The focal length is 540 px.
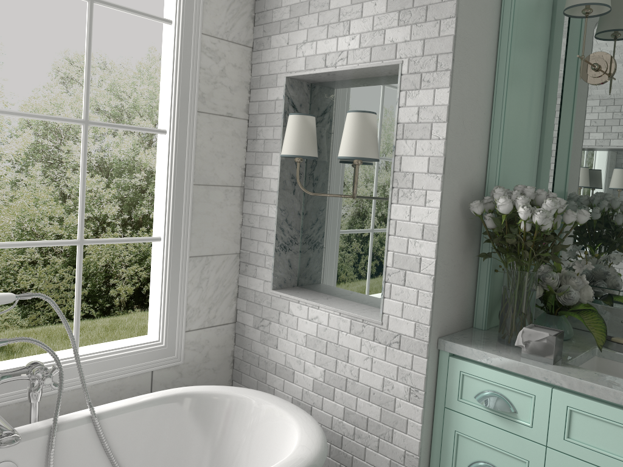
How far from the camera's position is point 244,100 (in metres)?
2.89

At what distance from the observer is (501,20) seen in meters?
2.31

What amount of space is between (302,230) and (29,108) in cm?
548

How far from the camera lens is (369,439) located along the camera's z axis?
2342 millimetres

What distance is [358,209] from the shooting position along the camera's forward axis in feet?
8.61

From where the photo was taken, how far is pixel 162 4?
8.02m

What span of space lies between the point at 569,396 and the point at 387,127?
1.33m

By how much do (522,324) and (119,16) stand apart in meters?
7.22

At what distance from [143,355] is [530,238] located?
182 centimetres

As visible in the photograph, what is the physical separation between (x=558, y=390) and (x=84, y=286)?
22.9 feet

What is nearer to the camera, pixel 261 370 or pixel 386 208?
pixel 386 208

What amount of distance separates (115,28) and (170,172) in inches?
231

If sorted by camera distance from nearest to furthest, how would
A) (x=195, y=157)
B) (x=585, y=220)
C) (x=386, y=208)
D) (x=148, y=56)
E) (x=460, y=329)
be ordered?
(x=585, y=220) → (x=460, y=329) → (x=386, y=208) → (x=195, y=157) → (x=148, y=56)

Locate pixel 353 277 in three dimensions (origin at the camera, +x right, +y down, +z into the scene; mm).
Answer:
(204, 327, 2642)

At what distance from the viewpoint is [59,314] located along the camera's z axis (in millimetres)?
2117

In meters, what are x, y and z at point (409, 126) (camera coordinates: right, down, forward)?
(0.40, -0.34, 2.20)

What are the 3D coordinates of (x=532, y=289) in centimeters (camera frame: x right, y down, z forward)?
(87, 31, 212)

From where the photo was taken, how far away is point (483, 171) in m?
2.35

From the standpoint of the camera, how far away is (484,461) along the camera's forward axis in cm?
206

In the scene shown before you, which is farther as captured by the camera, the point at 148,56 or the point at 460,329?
the point at 148,56

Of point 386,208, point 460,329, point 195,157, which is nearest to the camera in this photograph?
point 460,329

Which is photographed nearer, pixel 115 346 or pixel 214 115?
pixel 115 346

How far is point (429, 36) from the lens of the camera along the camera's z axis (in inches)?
84.3
